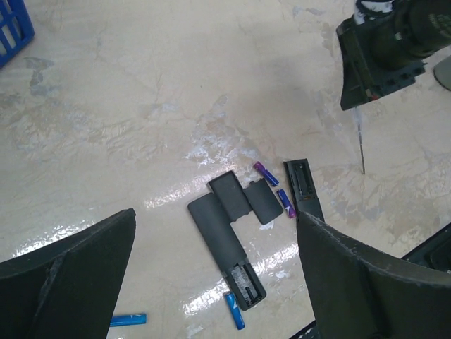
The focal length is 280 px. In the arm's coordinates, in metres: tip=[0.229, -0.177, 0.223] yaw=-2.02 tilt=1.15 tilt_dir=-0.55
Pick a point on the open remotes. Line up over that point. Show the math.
Open remotes: at (225, 247)
Spot straight below the gripper: (183, 239)
Gap right in the picture ~ 0.051 m
Gap up in the picture ~ -0.010 m
Picture right, in the arm's axes = (cos(yaw), sin(yaw)) = (cos(-2.02), sin(-2.02)) = (-0.434, -0.901)
Picture up, in the arm's axes = (-sin(yaw), cos(yaw)) = (0.901, -0.434)
Move = gap right * picture right + gap up * picture up = 0.051 * (-0.434, -0.901) + (-0.010) * (0.901, -0.434) = (-0.031, -0.042) m
New position = tip + move = (0.229, -0.177) + (-0.031, -0.042) = (0.198, -0.219) m
Distance to move = sqrt((-0.031)**2 + (-0.042)**2) = 0.052 m
Already lined up (within 0.02 m)? 0.052 >= 0.02, so no
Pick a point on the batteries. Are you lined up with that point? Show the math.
Batteries: at (266, 172)
Spot straight below the gripper: (183, 239)
Gap right in the picture ~ 0.110 m
Gap up in the picture ~ 0.093 m
Picture right, in the arm's axes = (cos(yaw), sin(yaw)) = (cos(-2.02), sin(-2.02)) = (-0.434, -0.901)
Picture up, in the arm's axes = (-sin(yaw), cos(yaw)) = (0.901, -0.434)
Move = gap right * picture right + gap up * picture up = 0.110 * (-0.434, -0.901) + 0.093 * (0.901, -0.434) = (0.036, -0.139) m
New position = tip + move = (0.229, -0.177) + (0.036, -0.139) = (0.265, -0.316) m
Distance to move = sqrt(0.036**2 + (-0.139)**2) = 0.144 m
Lined up (within 0.02 m)? 0.144 >= 0.02, so no
